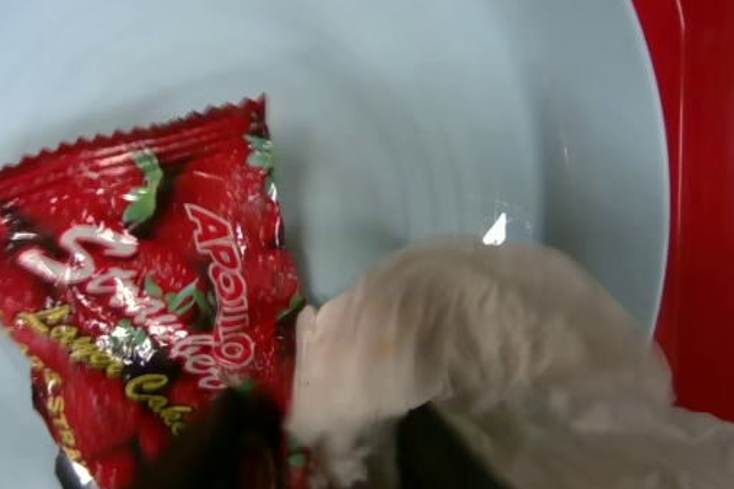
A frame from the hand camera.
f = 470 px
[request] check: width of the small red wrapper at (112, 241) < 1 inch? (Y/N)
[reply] N
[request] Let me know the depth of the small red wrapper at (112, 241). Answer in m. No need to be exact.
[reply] 0.08 meters
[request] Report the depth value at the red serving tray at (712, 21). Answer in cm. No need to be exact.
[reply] 12 centimeters
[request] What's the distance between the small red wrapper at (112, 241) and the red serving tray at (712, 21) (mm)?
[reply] 155 millimeters
